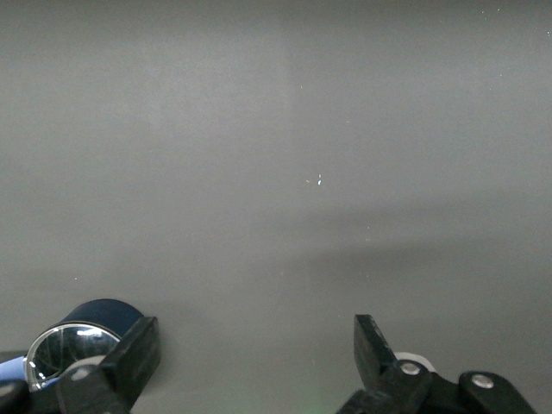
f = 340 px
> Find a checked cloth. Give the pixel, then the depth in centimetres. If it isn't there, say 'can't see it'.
can't see it
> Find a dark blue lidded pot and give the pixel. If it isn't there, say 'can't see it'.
(95, 315)
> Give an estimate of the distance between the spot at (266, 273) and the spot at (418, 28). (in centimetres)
44.8 centimeters.
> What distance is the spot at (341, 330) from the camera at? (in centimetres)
59.4 centimeters.
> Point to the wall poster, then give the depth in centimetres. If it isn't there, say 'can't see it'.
can't see it
